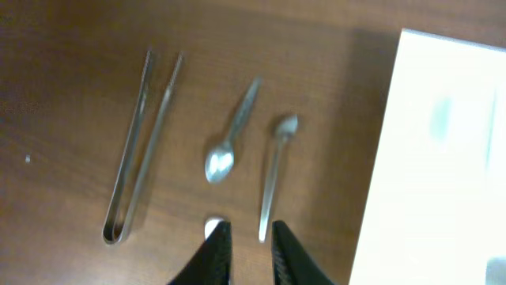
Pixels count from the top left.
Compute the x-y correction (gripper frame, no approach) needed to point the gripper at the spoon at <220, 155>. Left 3.6 centimetres, then down 6.4 centimetres.
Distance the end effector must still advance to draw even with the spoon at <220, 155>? 17.6 centimetres.
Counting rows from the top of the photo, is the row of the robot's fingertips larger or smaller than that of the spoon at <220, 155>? Larger.
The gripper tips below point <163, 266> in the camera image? No.
